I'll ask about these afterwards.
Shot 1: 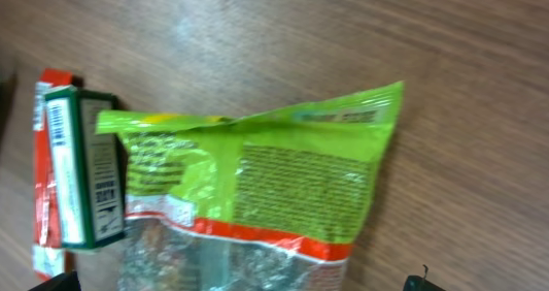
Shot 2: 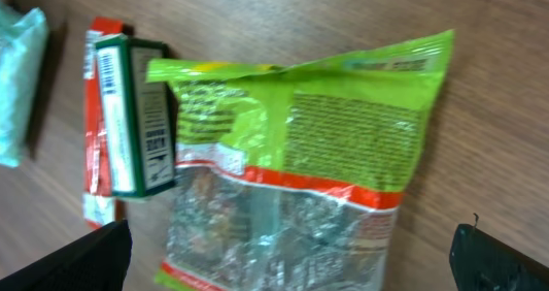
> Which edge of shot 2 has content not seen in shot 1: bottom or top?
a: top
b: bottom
b
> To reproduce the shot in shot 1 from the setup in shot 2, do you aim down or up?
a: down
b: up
b
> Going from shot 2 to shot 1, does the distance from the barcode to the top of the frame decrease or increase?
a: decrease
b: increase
b
